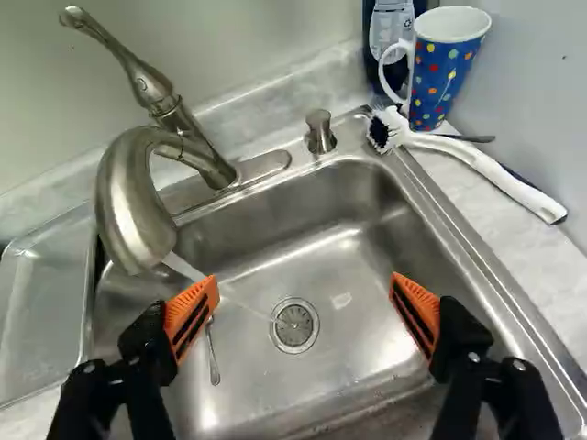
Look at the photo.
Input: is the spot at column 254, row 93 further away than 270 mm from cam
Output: Yep
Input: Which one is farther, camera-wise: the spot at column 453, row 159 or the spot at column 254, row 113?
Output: spot at column 254, row 113
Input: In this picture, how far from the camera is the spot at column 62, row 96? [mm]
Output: 311
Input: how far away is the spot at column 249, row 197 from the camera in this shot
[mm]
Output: 397
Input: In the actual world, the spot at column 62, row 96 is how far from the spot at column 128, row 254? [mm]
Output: 354
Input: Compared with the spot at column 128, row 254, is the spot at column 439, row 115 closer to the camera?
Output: Nope
